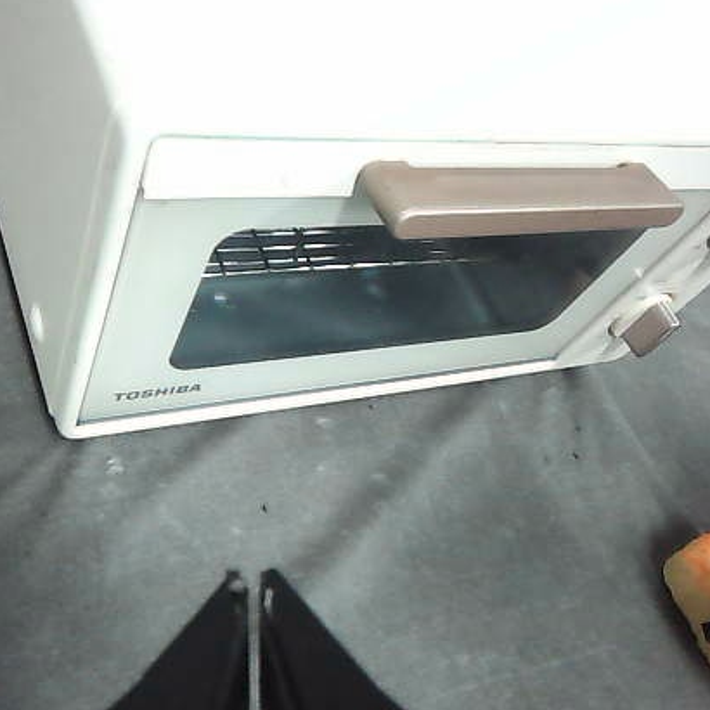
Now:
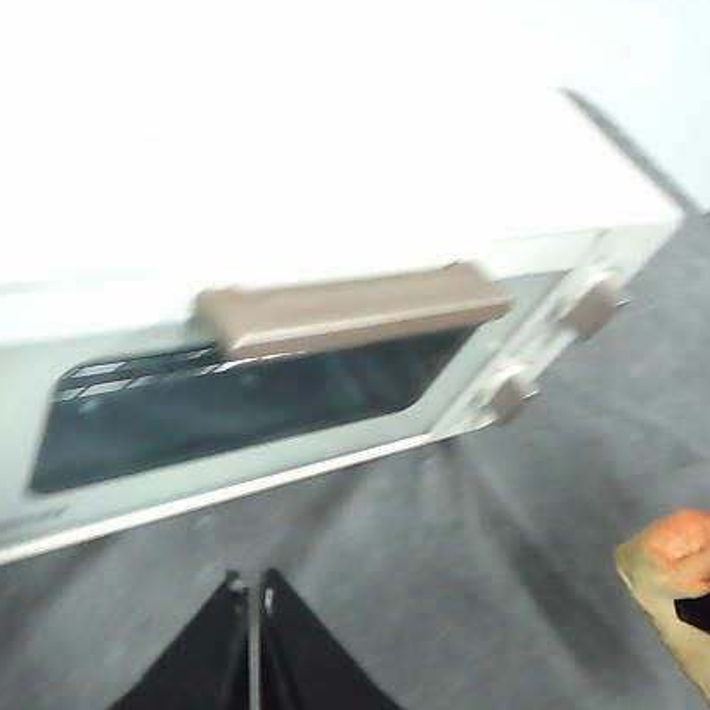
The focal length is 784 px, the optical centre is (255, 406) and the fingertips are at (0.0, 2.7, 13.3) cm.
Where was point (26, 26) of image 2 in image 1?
out of view
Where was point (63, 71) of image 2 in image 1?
out of view
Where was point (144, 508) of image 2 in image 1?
[271, 396]
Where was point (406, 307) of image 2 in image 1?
[571, 200]
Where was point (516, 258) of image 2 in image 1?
[684, 170]
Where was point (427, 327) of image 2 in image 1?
[588, 224]
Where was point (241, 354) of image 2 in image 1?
[403, 231]
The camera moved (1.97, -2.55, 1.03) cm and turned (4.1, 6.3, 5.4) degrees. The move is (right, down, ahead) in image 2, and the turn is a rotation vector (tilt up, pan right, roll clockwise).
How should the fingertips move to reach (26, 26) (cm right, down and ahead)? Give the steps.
Same point in image 1: out of view, so can't triangulate
Estimated depth ≈ 29.4 cm
Right of the camera ≈ -8.5 cm
Down from the camera ≈ -14.1 cm
From the fingertips = (right, down, depth) - fingertips = (-8.5, -14.1, 29.4) - (0.0, 2.7, 13.3) = (-8.5, -16.8, 16.1) cm
Is that point where the fingertips would close? no
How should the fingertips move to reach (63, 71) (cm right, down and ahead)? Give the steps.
Same point in image 1: out of view, so can't triangulate
Estimated depth ≈ 28.3 cm
Right of the camera = (x - centre x) · depth / focal length = (63 - 255) · 28.3 / 784 = -6.9 cm
Down from the camera = (y - centre y) · depth / focal length = (71 - 406) · 28.3 / 784 = -12.1 cm
From the fingertips = (right, down, depth) - fingertips = (-6.9, -12.1, 28.3) - (0.0, 2.7, 13.3) = (-6.9, -14.8, 15.0) cm
Is that point where the fingertips would close? no
